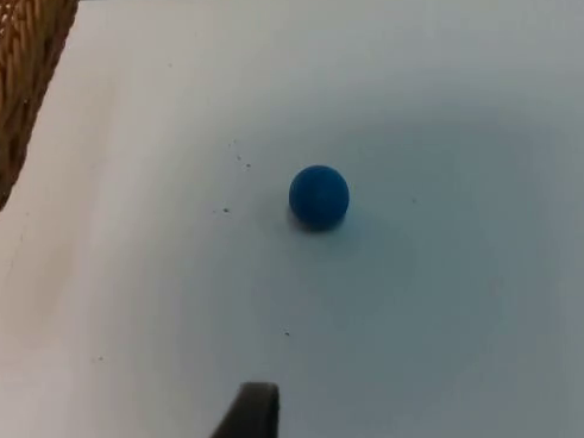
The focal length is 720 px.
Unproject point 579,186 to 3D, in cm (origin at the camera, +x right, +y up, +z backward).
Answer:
(19.7, 2.2, -49.6)

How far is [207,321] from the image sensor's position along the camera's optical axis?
0.447m

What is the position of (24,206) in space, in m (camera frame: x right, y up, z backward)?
(-0.191, 0.009, -0.526)

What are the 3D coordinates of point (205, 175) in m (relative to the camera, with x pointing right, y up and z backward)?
(-0.064, 0.032, -0.536)

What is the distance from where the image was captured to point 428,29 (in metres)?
0.636

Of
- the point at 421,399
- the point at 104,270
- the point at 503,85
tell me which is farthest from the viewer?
the point at 503,85

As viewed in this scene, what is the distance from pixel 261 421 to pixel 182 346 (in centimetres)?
34.7

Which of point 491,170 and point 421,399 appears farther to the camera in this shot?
point 491,170

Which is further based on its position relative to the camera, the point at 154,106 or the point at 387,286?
the point at 154,106

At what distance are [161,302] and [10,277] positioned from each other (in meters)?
0.105

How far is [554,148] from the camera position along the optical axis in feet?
1.716

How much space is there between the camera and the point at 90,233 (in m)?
0.504

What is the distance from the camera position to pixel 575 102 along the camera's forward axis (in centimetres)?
55.4

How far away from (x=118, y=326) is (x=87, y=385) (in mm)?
41

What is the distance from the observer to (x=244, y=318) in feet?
1.467

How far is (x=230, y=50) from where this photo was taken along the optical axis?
2.099 feet

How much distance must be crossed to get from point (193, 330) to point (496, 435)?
0.186 metres

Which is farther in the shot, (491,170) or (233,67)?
(233,67)

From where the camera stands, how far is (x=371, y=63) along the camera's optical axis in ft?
2.004

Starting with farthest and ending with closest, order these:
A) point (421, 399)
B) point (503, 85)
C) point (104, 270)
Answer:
point (503, 85) → point (104, 270) → point (421, 399)

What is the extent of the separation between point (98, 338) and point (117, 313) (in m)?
0.020

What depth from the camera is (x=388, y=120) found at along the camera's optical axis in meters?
0.559

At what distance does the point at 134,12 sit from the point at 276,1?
0.133 meters
